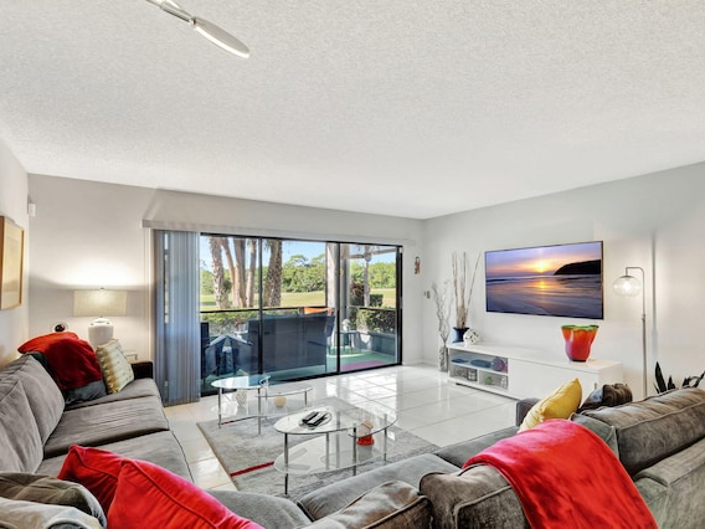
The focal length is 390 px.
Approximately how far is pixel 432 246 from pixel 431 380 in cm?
216

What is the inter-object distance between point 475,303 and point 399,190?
2180 mm

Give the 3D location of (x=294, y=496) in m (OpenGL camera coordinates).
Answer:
(-0.37, -1.48, -2.49)

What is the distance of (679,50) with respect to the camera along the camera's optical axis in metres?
1.82

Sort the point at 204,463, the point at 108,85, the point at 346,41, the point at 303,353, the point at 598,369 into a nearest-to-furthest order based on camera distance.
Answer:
the point at 346,41 → the point at 108,85 → the point at 204,463 → the point at 598,369 → the point at 303,353

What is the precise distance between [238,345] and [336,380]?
1419mm

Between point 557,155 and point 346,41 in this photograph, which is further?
point 557,155

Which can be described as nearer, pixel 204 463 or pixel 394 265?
pixel 204 463

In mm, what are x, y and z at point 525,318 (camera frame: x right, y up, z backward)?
(2182, -683, -4978)

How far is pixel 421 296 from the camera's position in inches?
260

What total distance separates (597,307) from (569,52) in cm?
326

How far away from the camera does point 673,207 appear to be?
375cm

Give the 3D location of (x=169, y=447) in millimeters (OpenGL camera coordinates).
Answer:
(-1027, -1025, -2167)

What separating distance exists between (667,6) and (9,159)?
4.25m

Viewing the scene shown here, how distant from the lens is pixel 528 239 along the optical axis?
197 inches

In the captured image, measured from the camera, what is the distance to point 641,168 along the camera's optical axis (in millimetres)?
3727

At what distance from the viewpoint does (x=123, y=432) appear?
234cm

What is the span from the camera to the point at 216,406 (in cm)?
422

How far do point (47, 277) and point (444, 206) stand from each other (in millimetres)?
4736

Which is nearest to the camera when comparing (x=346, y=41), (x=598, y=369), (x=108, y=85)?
(x=346, y=41)

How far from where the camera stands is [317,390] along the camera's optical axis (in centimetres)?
486

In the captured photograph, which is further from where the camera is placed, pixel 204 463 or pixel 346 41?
pixel 204 463

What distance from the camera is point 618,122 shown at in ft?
8.64
